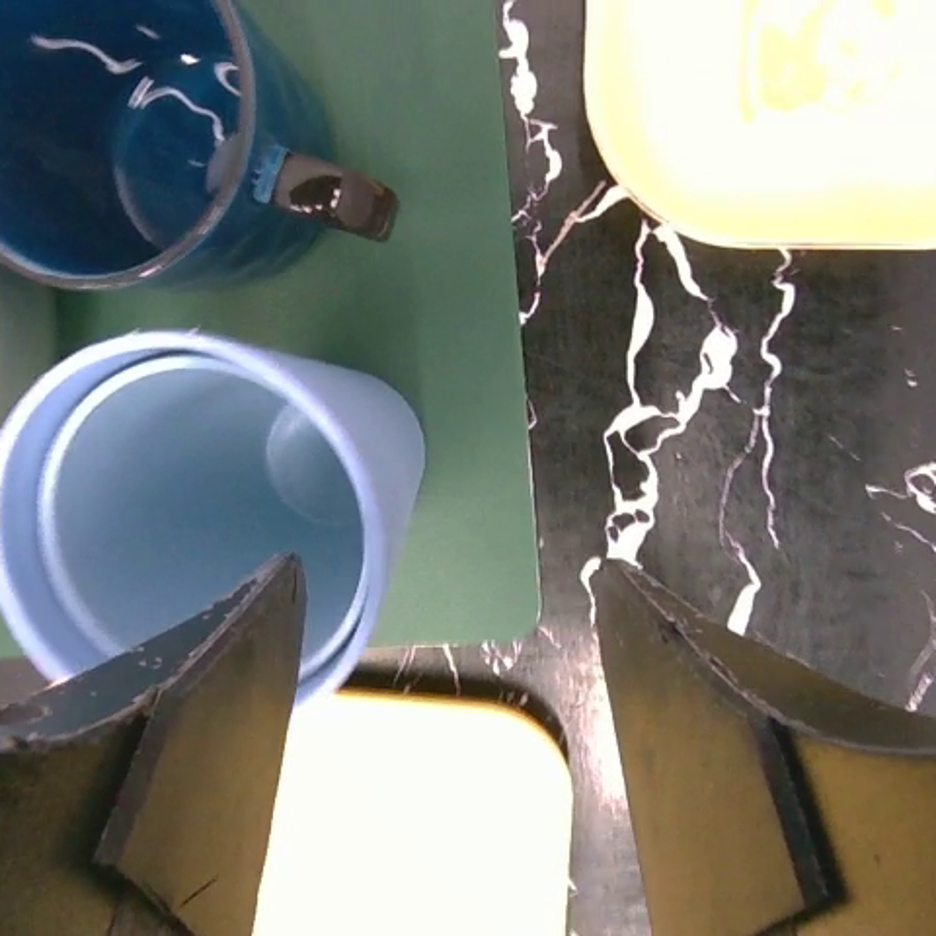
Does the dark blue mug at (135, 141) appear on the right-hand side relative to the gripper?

No.

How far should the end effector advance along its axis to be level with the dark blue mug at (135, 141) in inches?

About 6.9 inches.

